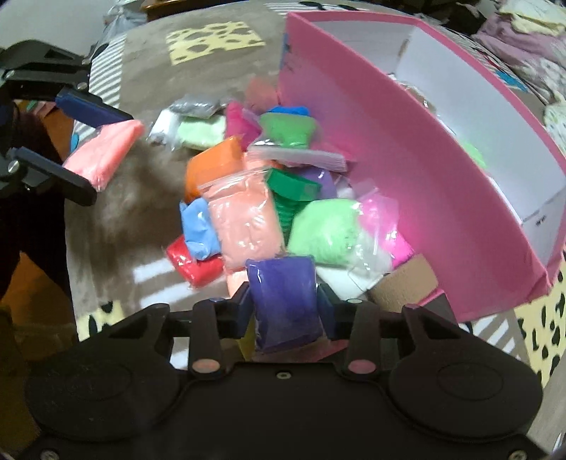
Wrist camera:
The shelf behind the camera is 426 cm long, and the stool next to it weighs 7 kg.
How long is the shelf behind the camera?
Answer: 426 cm
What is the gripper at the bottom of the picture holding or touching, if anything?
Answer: It has a purple packet in clear plastic between its fingers.
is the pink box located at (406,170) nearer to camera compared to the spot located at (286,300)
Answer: No.
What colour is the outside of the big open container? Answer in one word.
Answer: Pink
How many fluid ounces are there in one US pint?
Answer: 16 US fluid ounces
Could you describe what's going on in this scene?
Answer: A pile of colourful, soft-looking packets and blocks, some in clear plastic, lies on a patterned cloth beside an open box. A black gripper reaches in from the bottom of the view, and another dark gripper on the left holds a pinkish packet.
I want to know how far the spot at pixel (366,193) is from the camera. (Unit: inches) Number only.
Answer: 7.8
